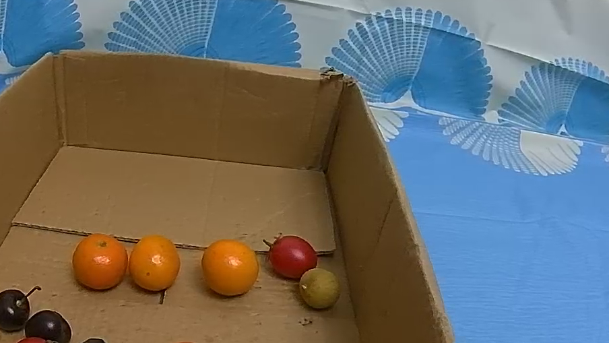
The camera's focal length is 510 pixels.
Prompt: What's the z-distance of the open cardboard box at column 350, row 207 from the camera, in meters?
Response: Somewhere near 0.387m.

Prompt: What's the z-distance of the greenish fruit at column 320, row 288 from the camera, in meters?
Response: Somewhere near 0.337m.

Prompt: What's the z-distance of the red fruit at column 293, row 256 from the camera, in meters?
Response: Somewhere near 0.358m.

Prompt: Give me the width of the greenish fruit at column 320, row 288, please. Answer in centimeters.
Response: Around 2.9cm, I'd say.

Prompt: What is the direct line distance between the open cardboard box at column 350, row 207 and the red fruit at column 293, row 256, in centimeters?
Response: The distance is about 6.4cm.

